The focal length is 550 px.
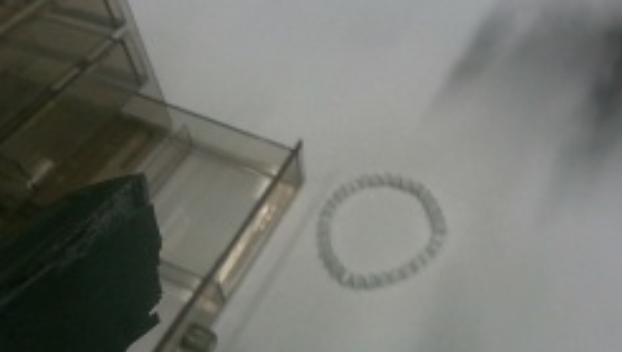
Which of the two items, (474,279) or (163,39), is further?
(163,39)

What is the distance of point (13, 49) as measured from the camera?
22.0 cm

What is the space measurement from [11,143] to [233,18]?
0.193 m

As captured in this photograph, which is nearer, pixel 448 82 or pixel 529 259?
pixel 529 259

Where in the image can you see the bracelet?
(383,229)

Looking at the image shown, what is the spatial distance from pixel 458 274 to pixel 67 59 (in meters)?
0.195

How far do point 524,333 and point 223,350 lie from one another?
128 millimetres

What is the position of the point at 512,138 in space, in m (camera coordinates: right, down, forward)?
(0.113, -0.021, 0.298)

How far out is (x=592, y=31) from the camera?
356 mm

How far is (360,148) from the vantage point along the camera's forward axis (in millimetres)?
300

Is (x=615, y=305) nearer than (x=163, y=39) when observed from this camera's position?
Yes

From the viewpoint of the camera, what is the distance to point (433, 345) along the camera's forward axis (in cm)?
22.6

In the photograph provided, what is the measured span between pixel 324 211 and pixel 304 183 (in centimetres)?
2.3

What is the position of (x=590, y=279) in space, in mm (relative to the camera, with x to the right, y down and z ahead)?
(129, 48, 239)

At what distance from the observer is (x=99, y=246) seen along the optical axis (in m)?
0.078

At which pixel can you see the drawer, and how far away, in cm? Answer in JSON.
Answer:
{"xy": [203, 206], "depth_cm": 28.2}

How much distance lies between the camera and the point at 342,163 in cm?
29.4

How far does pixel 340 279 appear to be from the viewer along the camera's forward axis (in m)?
0.249

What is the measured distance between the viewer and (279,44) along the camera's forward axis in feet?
1.195
